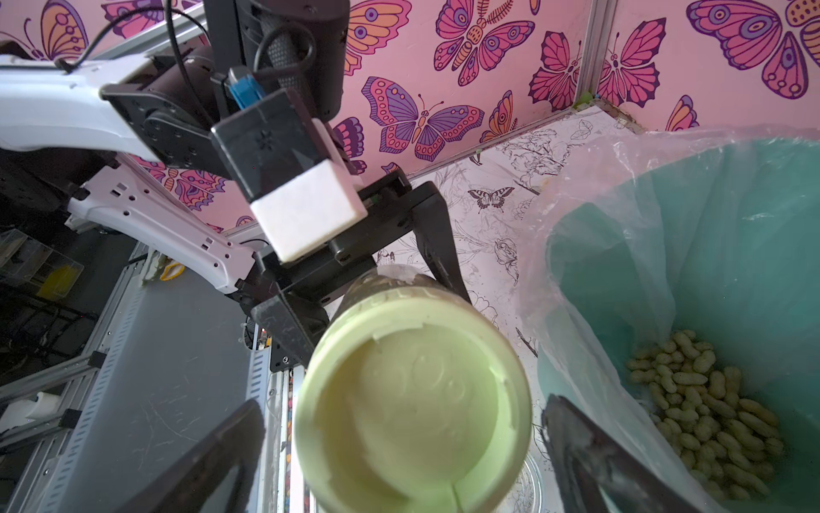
Toward which side of the frame must the teal bin at column 681, row 244 be moved to get to the pale green round lid? Choose left or right.
A. right B. left
B. left
Depth from the camera, the teal bin at column 681, row 244 as reference: is the pale green round lid closer or farther?
A. farther B. closer
B. closer
In this photo, which way must the pale green round lid travel vertically to reach the teal bin at column 681, row 244: up or down?
A. up B. down
A. up
